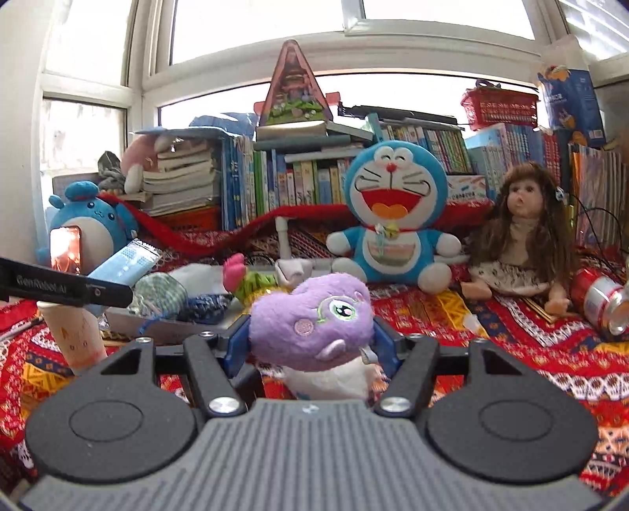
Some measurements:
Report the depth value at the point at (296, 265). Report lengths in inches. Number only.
16.4
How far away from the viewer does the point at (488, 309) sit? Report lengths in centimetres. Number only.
34.8
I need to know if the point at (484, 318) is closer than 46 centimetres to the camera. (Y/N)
Y
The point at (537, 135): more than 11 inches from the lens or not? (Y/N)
Y
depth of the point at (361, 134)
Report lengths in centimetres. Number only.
59.8
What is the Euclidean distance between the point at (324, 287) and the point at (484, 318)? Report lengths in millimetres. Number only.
293
